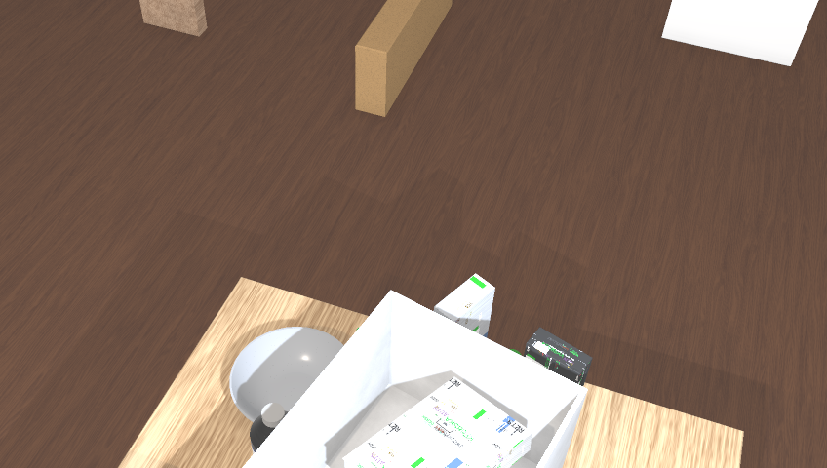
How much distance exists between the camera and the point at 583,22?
3488 millimetres

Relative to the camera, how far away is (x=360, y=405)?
1.316m

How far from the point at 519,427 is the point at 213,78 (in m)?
2.310

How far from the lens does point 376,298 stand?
2494mm

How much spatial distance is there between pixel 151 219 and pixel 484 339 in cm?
172.4

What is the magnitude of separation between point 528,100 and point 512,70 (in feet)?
0.587

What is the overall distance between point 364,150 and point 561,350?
1.771 m

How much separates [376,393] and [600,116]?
197.7 centimetres

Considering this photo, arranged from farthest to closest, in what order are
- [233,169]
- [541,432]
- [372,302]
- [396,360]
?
[233,169], [372,302], [396,360], [541,432]

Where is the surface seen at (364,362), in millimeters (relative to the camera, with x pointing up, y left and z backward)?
(-180, 69, -1252)

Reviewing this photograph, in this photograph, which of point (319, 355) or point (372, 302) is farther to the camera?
point (372, 302)

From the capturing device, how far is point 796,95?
10.579 ft

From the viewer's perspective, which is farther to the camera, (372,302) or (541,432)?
(372,302)

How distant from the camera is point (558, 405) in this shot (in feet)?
3.903

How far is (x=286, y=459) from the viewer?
1.144 meters

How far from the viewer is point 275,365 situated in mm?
1402

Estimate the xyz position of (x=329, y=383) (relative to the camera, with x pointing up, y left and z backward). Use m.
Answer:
(-0.195, 0.110, -1.165)

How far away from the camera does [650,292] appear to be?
2554mm

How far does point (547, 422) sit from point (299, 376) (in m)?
0.401

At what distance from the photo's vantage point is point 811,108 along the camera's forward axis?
3.173m

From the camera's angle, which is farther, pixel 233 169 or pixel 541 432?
pixel 233 169

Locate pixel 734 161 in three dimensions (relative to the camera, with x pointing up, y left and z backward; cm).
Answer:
(24.1, -106.6, -296.0)

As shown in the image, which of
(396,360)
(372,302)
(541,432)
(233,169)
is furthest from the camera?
(233,169)
